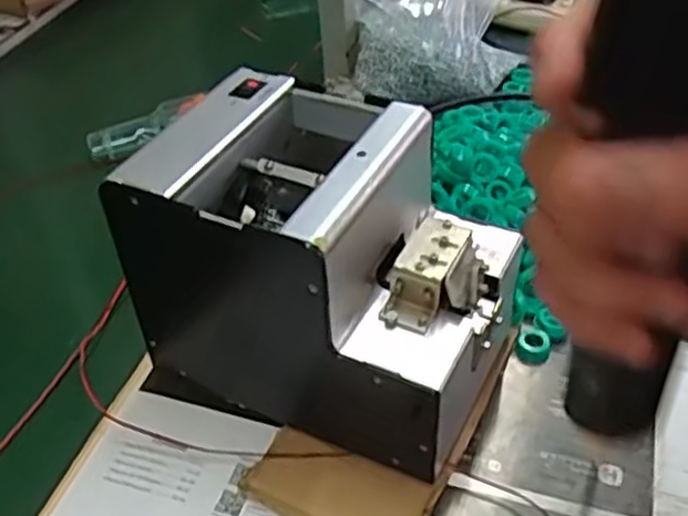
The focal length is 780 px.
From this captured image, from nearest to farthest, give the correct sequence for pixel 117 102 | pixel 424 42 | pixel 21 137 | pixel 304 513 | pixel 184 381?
pixel 304 513, pixel 184 381, pixel 424 42, pixel 21 137, pixel 117 102

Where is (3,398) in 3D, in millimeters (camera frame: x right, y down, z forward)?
(-388, 160, 877)

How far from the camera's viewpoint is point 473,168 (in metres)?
0.564

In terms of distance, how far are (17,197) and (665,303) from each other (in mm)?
812

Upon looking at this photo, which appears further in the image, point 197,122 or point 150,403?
point 150,403

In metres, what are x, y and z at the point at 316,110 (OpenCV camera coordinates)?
(-0.016, -0.084, 0.441)

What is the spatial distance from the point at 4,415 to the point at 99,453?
52.1cm

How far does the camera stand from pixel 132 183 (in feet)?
1.207

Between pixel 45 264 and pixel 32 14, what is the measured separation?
0.303 m

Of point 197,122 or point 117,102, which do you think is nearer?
point 197,122

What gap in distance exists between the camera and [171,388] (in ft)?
1.520

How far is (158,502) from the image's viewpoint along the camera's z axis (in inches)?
16.04

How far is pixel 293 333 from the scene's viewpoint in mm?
455

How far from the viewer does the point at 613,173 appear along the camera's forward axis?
19.2cm

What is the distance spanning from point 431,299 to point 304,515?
0.129 meters

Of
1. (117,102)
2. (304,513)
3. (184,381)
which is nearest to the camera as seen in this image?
(304,513)

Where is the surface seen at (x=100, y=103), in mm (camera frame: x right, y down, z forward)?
(-382, -242, 1210)

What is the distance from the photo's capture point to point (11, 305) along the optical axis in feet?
2.873

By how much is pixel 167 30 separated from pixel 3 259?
55.4 cm

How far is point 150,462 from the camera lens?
0.425 m

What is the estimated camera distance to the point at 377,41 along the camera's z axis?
688mm

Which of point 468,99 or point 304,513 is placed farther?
point 468,99

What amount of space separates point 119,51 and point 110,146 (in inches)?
23.73
